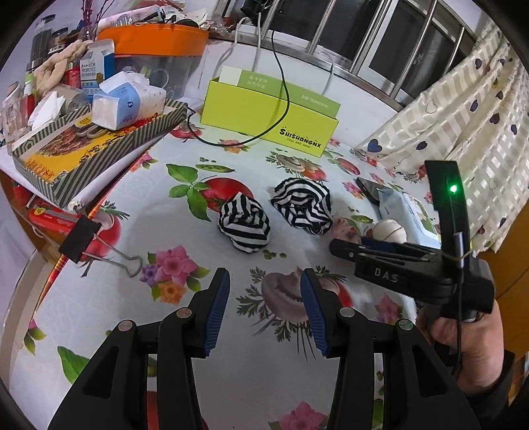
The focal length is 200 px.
The physical width of the black-and-white striped sock located at [243, 220] comes out to 5.8 centimeters.
The camera is separated from the striped tray by 19.3 centimeters.
The nearer to the camera, of the black-and-white striped sock located at [243, 220] and the lime-green box located at [234, 108], is the black-and-white striped sock.
